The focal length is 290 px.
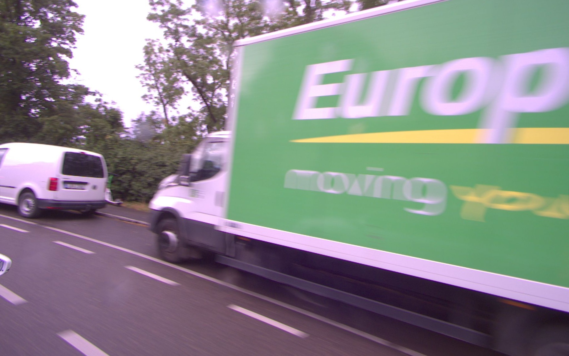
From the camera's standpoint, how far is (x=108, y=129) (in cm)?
1236

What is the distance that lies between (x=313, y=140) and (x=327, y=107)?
1.24ft

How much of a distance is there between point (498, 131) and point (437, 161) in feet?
1.62

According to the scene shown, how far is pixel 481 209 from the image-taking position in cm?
242

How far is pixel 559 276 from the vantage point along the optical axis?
211 centimetres

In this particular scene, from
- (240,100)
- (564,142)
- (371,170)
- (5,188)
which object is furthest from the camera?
(5,188)

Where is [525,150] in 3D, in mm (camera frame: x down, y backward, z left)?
(-267, -2299, -1885)

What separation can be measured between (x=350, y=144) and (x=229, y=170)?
168 centimetres

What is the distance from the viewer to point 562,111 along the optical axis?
2.19m

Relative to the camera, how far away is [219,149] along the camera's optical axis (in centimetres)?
385

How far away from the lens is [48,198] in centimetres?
703

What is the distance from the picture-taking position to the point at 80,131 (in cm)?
1326

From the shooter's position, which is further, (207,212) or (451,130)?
(207,212)

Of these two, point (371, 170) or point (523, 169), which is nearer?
point (523, 169)

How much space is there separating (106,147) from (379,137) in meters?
12.5

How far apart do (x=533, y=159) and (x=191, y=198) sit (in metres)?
4.23

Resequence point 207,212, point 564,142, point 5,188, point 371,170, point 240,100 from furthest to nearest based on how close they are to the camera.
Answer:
point 5,188, point 207,212, point 240,100, point 371,170, point 564,142

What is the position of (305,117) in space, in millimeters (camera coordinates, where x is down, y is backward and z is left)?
(-753, -3333, -231)

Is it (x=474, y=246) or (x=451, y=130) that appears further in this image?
(x=451, y=130)

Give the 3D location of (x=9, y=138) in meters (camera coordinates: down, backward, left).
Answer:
(-2.19, -13.91, 13.16)

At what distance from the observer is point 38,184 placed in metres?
7.08

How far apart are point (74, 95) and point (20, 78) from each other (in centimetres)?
290

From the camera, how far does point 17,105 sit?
16.2m
